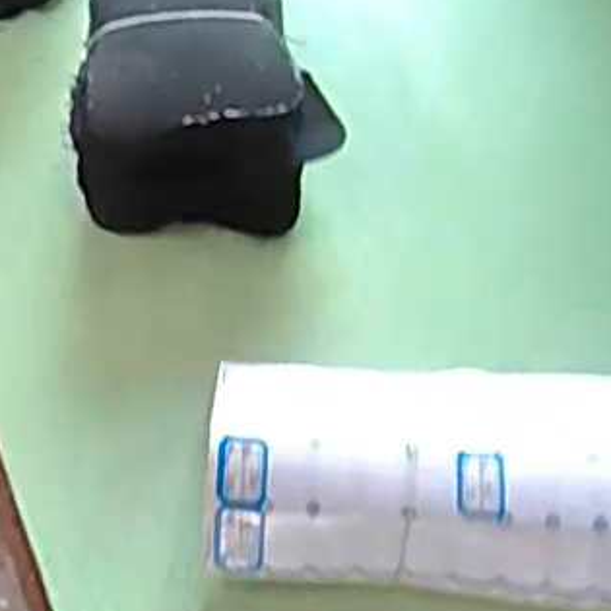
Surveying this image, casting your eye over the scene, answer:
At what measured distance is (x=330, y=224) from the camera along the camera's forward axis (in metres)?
0.585

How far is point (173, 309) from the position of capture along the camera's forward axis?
0.546 m

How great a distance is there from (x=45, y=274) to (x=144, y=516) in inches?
5.35

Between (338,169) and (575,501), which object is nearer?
(575,501)

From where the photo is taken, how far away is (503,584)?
47.0 cm

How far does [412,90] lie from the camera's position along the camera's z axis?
651 millimetres

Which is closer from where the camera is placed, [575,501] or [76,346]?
[575,501]

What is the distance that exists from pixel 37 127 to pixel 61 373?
14.6cm

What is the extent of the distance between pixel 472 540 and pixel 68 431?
18.3 centimetres

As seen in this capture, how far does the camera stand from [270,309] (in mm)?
557

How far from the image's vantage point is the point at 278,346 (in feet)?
1.796

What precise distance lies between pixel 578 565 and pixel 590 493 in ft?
0.096

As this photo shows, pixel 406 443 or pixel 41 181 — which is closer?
pixel 406 443

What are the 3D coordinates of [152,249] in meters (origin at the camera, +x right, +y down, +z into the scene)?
(-0.077, -0.028, 0.558)

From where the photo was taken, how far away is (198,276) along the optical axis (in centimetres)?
55.8

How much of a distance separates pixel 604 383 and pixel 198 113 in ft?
0.729

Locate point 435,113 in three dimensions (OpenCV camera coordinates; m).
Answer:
(0.074, -0.110, 0.641)

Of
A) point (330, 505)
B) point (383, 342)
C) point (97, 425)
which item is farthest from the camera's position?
point (383, 342)

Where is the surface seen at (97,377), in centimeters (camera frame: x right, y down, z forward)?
(-9.7, 3.4, 52.2)

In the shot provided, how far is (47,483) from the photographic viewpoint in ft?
1.600

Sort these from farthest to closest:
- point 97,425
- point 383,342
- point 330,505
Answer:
point 383,342
point 97,425
point 330,505

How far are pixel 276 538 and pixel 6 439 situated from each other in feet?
0.433

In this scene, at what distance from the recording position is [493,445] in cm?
47.8
